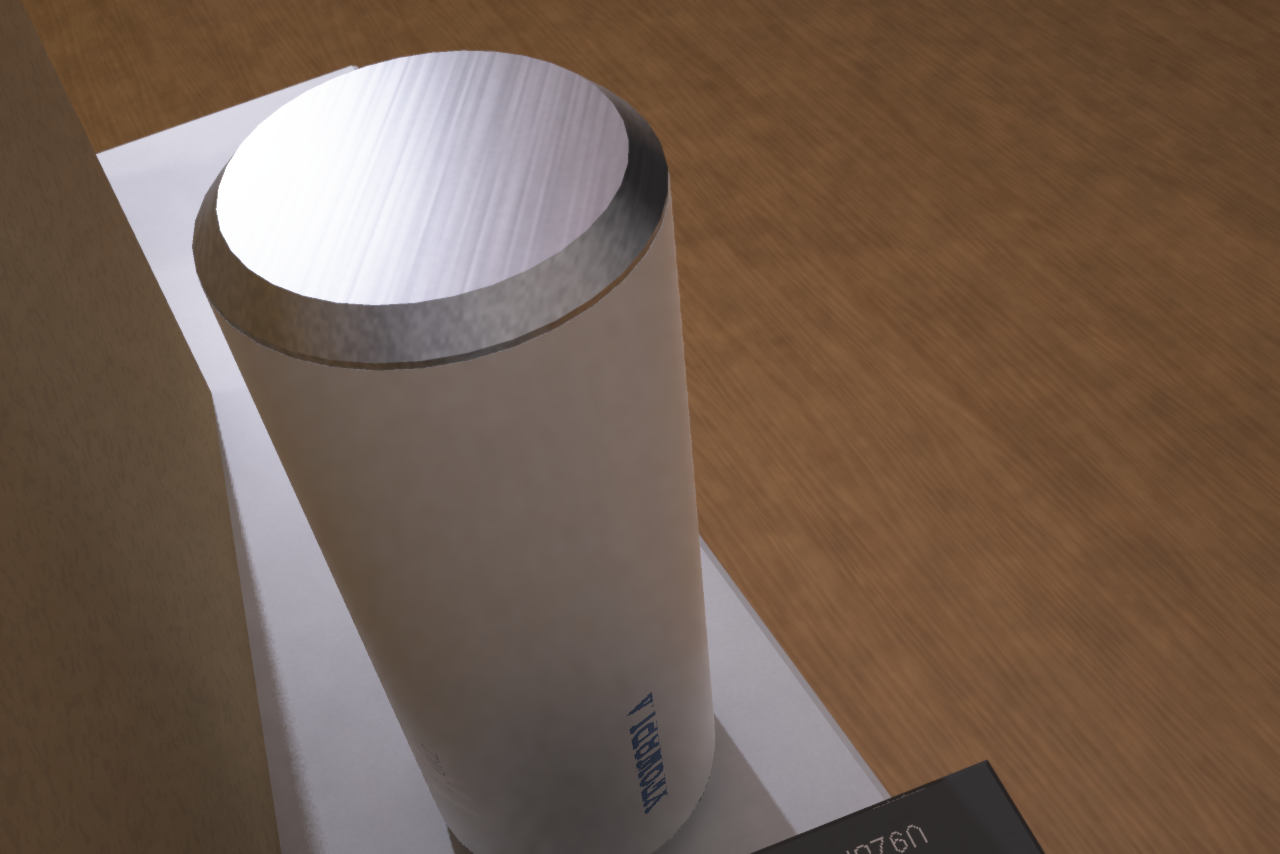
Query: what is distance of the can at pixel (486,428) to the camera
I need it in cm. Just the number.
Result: 13.2
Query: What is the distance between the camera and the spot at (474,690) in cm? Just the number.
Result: 17.0
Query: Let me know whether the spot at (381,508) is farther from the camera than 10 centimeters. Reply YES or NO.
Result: YES.
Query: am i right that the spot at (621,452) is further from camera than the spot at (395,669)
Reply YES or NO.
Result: NO.
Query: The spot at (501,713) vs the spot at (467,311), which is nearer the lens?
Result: spot at (467,311)
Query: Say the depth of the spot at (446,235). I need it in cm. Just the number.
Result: 13.0
